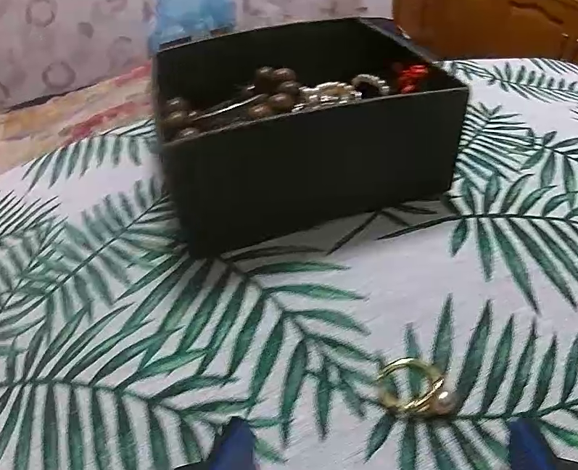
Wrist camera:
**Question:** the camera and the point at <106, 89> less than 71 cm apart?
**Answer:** no

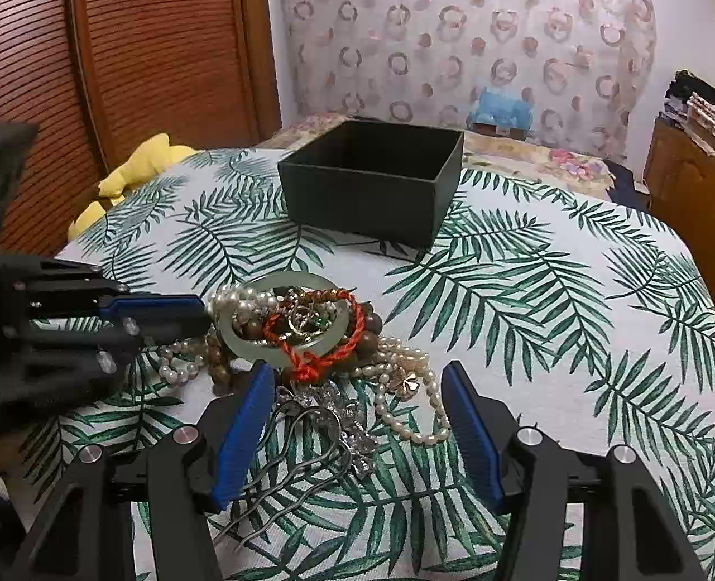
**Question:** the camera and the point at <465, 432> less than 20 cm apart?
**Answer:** yes

